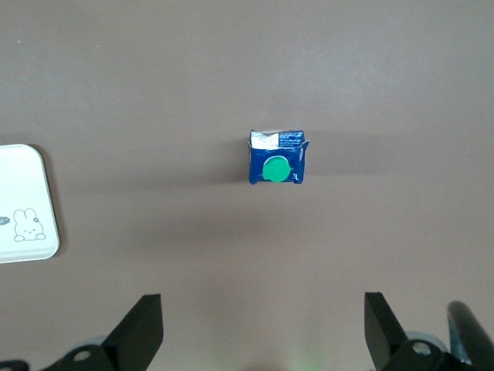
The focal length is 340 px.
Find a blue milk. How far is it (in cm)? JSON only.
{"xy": [277, 159], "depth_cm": 41.9}
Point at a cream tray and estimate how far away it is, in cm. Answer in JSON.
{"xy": [27, 204], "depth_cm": 63.5}
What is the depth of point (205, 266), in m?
0.67
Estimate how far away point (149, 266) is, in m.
0.67
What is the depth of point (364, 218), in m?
0.65
